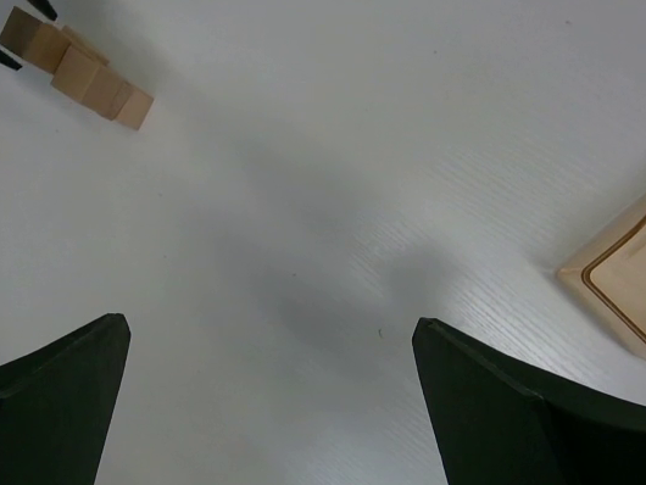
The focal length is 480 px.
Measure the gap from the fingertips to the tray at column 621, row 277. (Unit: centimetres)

My estimate: 26.6 cm.

